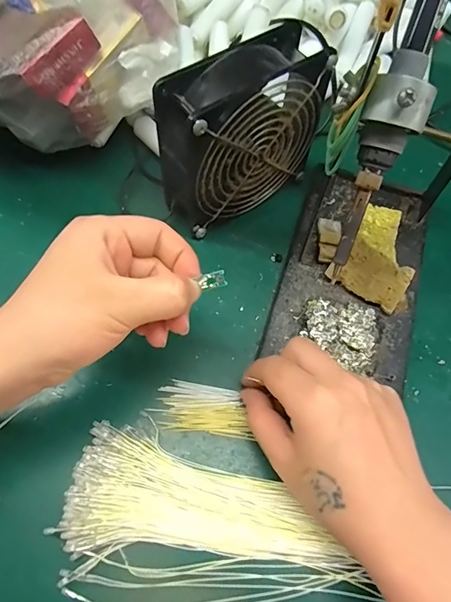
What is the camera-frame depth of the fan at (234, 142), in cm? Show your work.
Opposite edges: (158, 149), (336, 58)
True span across the view ≈ 14.5 cm
Apparent span = √((336 - 158)² + (149 - 58)²) = 200 px
Focal length ≈ 430 px
Distance = focal length × true span / apparent span = 430 × 14.5 / 200 = 31.2 cm
